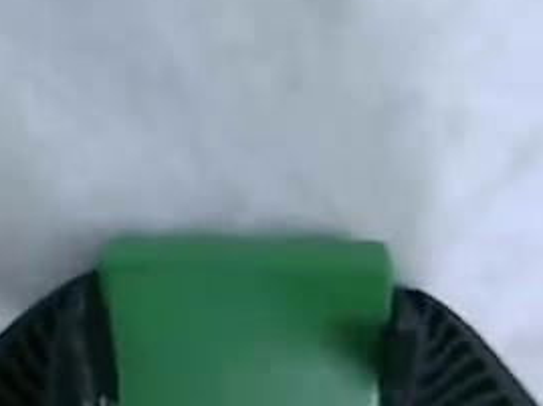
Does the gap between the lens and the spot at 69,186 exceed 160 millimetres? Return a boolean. false
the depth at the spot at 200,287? approximately 11.9 centimetres
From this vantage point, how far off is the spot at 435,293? approximately 12.4 centimetres
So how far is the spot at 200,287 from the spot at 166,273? approximately 0.5 centimetres
